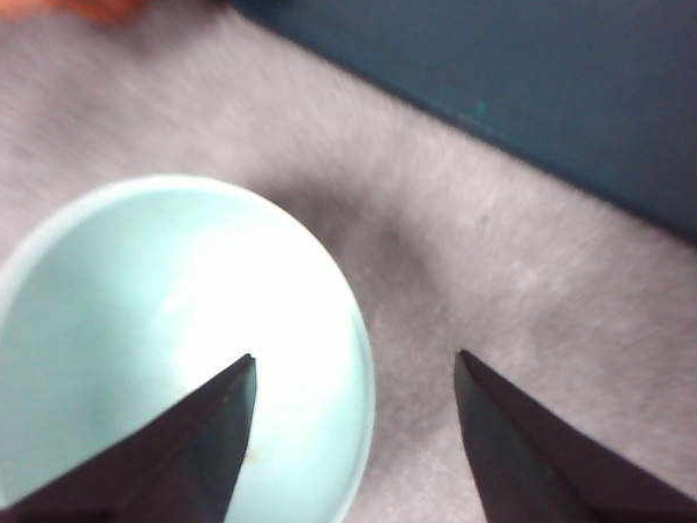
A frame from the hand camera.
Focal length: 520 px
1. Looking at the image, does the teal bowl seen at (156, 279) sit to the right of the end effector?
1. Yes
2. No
2
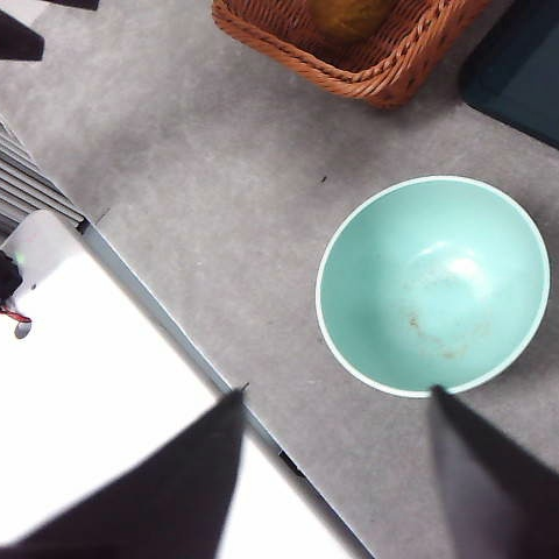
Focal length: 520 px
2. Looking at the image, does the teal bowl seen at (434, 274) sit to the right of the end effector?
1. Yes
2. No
1
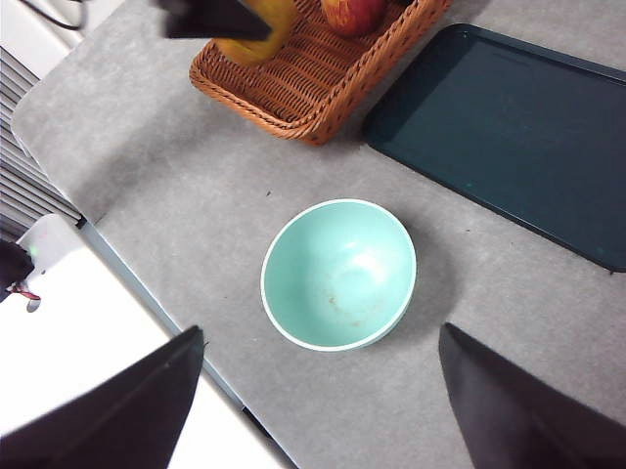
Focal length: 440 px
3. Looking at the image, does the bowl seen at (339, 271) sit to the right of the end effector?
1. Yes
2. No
1
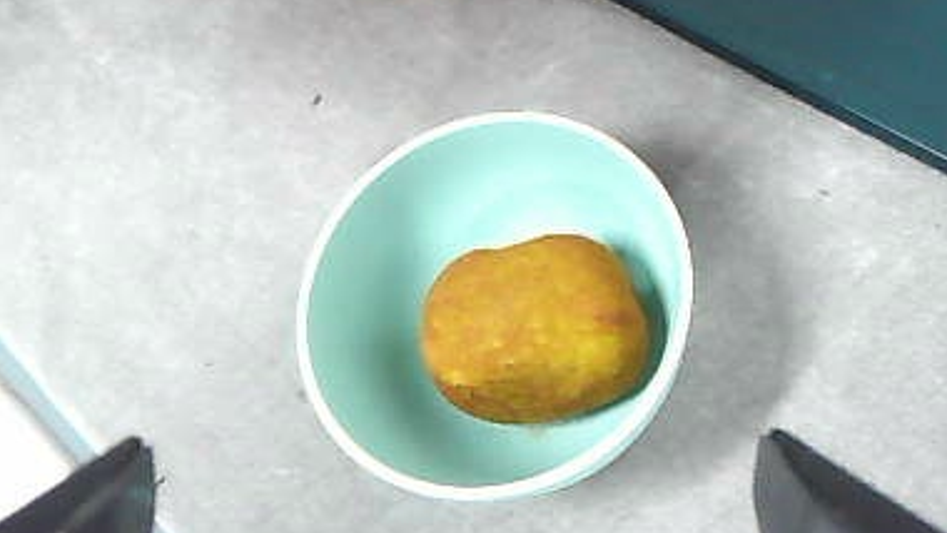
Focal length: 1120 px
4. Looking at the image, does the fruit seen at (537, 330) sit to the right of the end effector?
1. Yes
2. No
1
